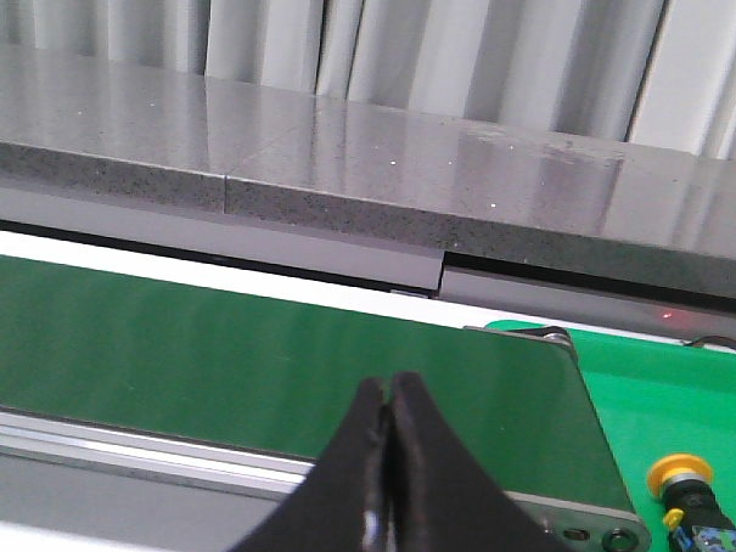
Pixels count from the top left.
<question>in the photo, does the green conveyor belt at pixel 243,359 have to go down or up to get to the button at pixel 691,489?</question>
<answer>down</answer>
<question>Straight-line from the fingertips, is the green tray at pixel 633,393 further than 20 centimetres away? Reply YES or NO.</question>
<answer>YES</answer>
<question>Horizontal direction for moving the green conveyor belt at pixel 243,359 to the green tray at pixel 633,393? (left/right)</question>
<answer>right</answer>
